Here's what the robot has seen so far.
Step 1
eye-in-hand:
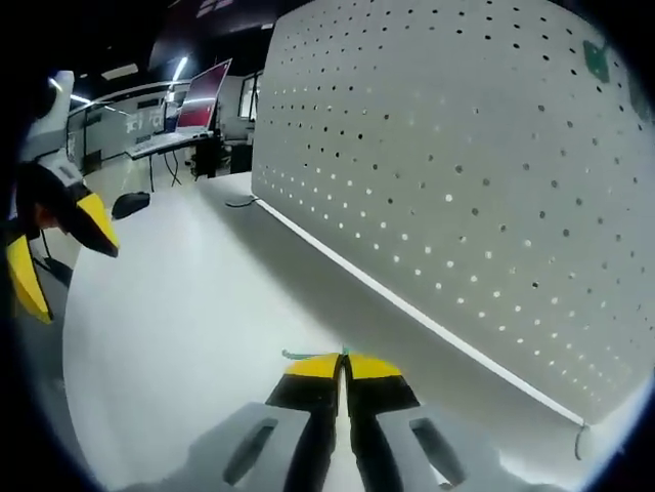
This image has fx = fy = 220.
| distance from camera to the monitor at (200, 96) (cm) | 47.9 |
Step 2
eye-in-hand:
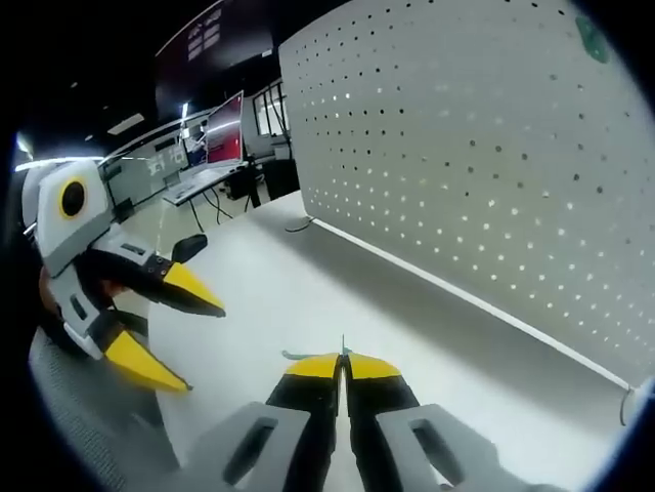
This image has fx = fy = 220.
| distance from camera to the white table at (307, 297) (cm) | 27.1 |
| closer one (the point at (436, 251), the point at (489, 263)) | point at (489, 263) |
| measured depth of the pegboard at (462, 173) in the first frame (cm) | 14.2 |
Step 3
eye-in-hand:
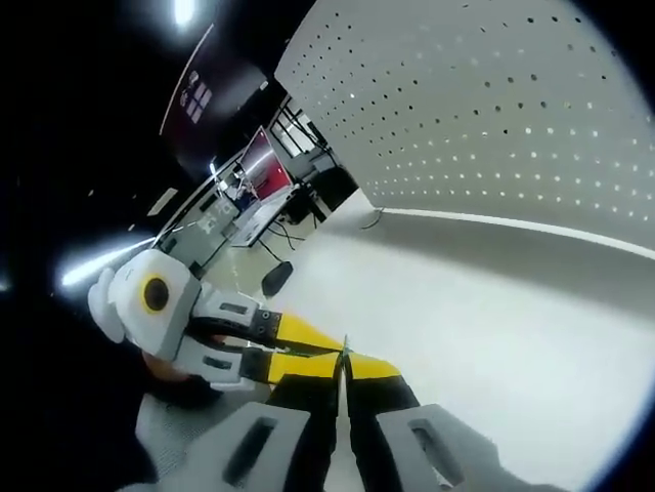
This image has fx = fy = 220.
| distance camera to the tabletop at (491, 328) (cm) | 15.9 |
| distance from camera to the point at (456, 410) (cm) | 12.6 |
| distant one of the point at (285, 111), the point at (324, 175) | point at (285, 111) |
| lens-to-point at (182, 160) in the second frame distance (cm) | 390.4 |
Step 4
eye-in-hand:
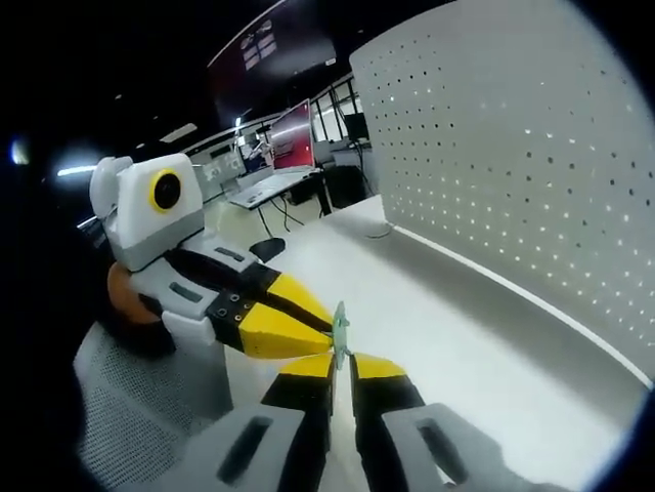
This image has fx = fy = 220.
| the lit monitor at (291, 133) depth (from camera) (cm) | 69.7 |
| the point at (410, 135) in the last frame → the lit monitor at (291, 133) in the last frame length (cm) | 56.4 |
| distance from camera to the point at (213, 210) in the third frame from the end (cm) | 311.3 |
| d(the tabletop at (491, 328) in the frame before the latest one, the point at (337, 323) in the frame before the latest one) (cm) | 20.7 |
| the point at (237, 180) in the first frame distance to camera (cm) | 47.7 |
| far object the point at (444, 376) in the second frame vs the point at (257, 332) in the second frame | point at (257, 332) in the second frame |
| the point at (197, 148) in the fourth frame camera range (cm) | 423.9 |
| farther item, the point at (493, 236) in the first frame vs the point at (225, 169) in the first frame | point at (225, 169) in the first frame |
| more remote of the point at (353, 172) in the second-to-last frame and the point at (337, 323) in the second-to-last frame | point at (353, 172) in the second-to-last frame |
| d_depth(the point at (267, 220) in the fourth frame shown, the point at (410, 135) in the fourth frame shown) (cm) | 312.4 |
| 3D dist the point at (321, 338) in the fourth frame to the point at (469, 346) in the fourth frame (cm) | 18.0 |
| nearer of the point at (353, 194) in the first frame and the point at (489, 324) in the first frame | point at (489, 324) in the first frame |
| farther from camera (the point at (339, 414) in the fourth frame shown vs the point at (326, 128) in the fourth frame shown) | point at (326, 128) in the fourth frame shown |
